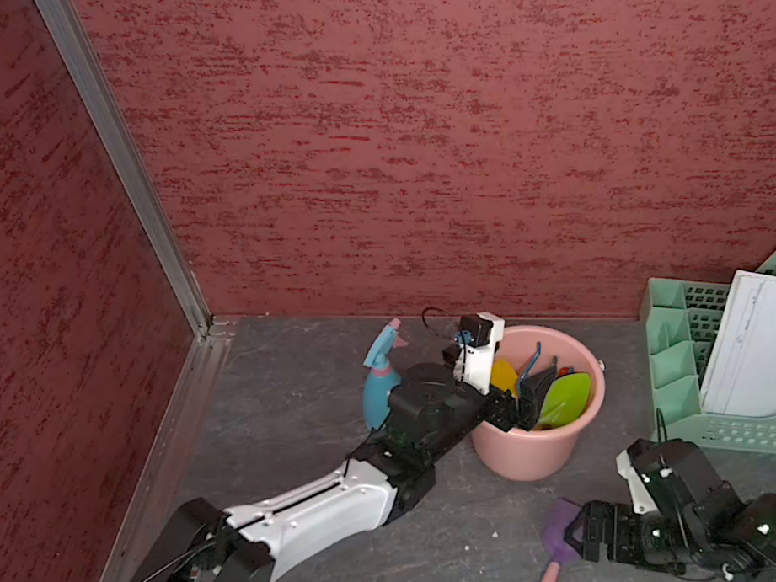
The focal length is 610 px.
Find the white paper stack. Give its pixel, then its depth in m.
(771, 332), 0.928 m
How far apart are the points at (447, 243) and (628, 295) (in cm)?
38.0
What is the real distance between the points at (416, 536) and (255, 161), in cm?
65.7
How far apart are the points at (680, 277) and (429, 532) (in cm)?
69.4
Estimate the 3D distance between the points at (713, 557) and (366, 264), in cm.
83.6
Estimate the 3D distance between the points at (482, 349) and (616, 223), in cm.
52.5
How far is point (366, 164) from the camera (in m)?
0.99
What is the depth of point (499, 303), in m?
1.24
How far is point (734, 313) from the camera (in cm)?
92.5
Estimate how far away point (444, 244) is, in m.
1.12
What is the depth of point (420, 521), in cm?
95.5
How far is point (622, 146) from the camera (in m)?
0.97
